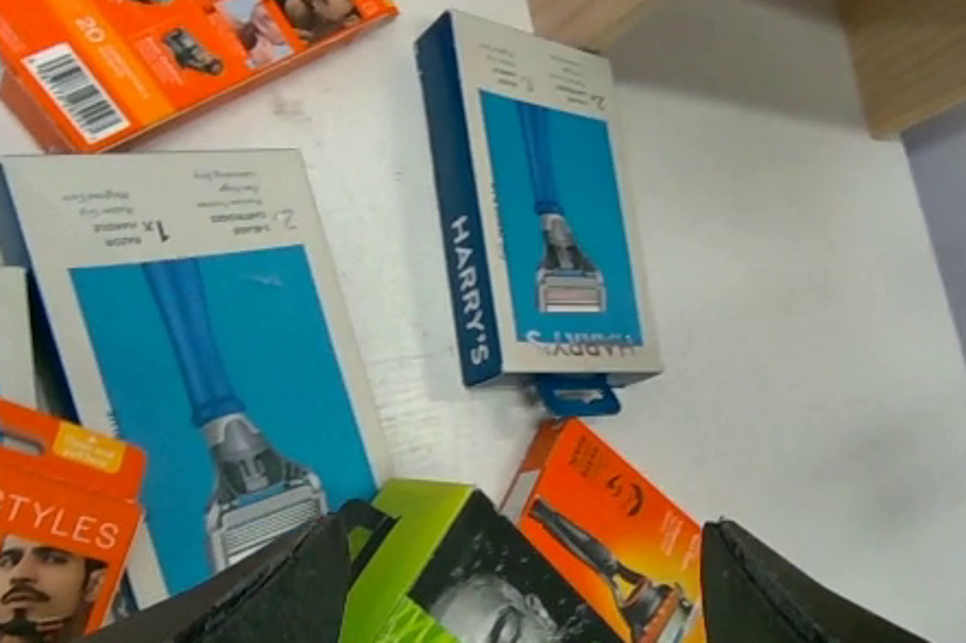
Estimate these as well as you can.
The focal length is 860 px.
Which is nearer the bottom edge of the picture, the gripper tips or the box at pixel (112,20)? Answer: the gripper tips
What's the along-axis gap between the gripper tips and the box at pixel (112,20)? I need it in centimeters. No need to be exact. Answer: 24
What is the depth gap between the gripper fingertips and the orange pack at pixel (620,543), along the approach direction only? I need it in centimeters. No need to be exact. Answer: 16
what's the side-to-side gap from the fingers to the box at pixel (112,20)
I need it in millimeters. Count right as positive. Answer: -169
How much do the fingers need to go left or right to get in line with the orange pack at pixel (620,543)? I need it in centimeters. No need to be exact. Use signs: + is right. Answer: 4
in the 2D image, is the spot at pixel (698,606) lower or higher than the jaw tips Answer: lower
